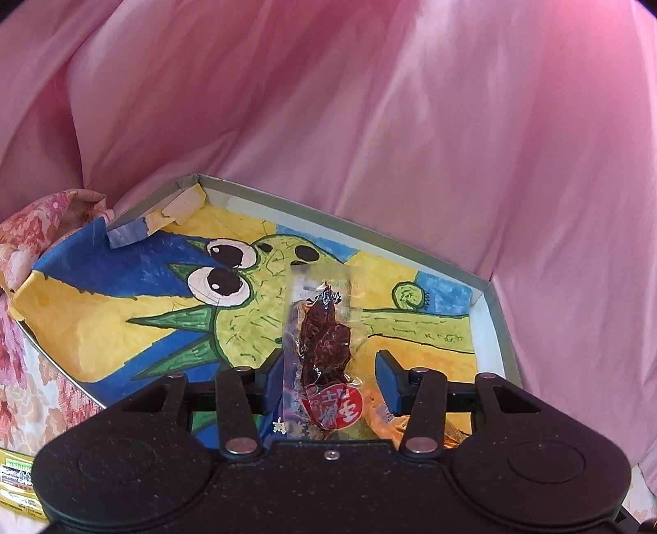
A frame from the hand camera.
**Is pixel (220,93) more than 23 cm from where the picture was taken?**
yes

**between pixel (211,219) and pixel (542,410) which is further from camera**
pixel (211,219)

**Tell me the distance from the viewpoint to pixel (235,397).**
approximately 8.1 cm

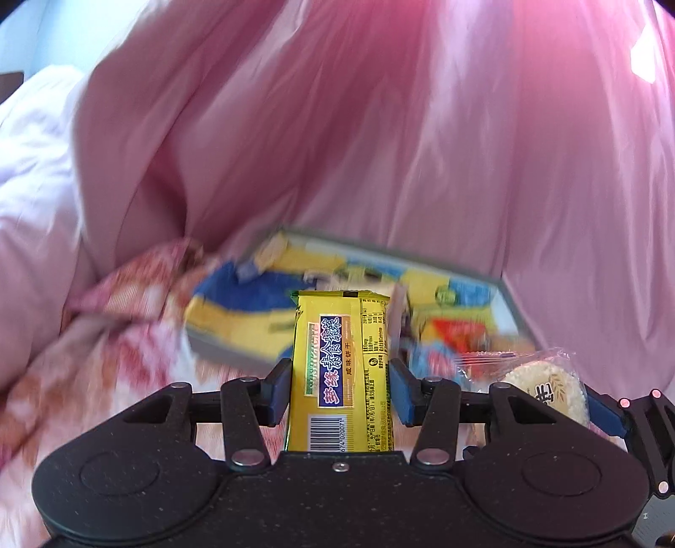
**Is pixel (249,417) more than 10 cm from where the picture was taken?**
no

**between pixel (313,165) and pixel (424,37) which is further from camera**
pixel (313,165)

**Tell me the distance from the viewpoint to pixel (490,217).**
approximately 39.4 cm

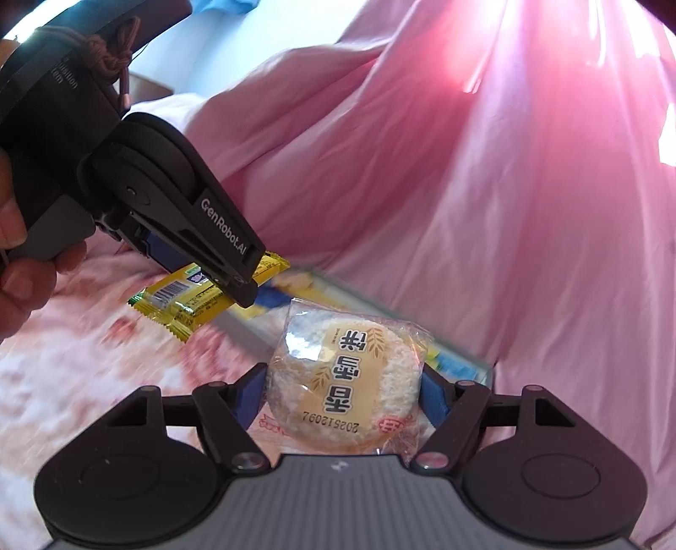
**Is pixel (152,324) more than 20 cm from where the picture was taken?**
yes

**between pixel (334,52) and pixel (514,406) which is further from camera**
pixel (334,52)

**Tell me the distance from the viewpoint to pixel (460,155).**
approximately 42.1 cm

